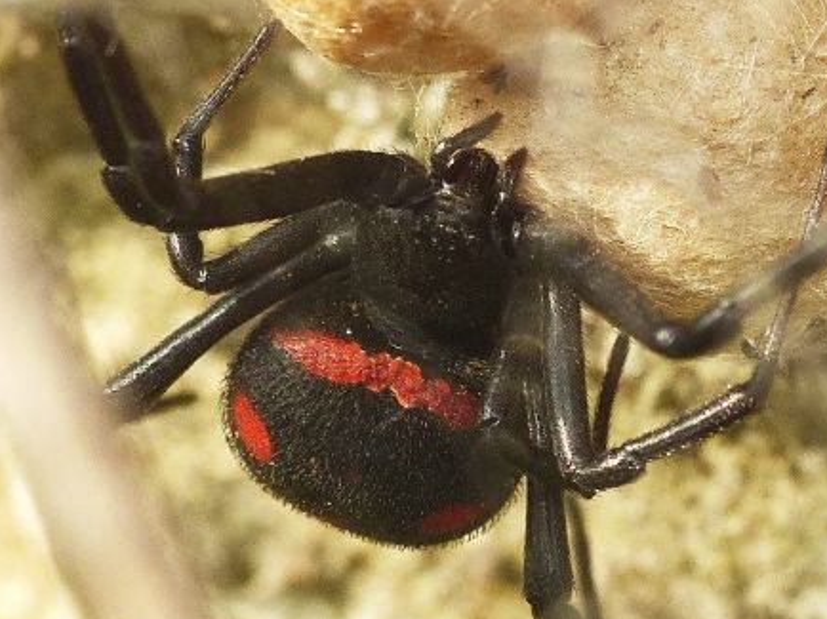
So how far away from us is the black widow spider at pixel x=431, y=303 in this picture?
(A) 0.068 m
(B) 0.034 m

(A)

